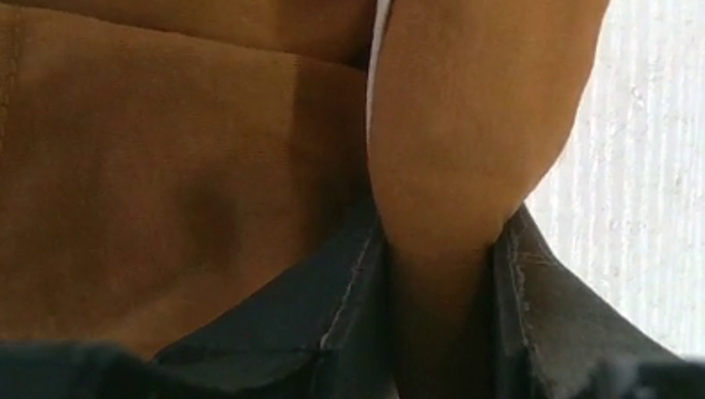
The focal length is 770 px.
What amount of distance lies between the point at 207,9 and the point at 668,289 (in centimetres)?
13.2

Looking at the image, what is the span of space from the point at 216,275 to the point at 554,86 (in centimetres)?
6.4

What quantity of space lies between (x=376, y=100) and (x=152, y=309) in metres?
0.052

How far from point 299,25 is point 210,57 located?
16mm

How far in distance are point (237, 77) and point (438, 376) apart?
0.056m

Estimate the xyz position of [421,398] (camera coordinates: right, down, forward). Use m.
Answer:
(0.011, 0.030, 0.122)

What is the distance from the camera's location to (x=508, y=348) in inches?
3.00

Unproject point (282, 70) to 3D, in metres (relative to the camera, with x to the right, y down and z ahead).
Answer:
(-0.011, -0.021, 0.128)

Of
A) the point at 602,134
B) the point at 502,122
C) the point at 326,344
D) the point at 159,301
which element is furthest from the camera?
the point at 602,134

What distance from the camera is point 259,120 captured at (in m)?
0.128

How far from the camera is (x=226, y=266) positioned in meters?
0.134

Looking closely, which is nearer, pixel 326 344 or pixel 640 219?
pixel 326 344

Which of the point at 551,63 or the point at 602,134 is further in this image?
the point at 602,134

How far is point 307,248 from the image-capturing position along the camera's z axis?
137 millimetres

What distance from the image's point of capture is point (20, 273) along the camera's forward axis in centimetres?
12.1

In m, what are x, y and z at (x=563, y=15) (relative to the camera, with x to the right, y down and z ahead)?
(0.030, -0.026, 0.105)

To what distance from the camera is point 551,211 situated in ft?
0.565

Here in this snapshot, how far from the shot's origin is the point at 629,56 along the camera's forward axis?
0.169 metres

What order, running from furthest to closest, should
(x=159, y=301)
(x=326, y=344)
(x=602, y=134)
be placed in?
(x=602, y=134) > (x=159, y=301) > (x=326, y=344)

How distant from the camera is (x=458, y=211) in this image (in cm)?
11.1

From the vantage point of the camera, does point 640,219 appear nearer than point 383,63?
No

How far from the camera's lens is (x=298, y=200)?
134 mm
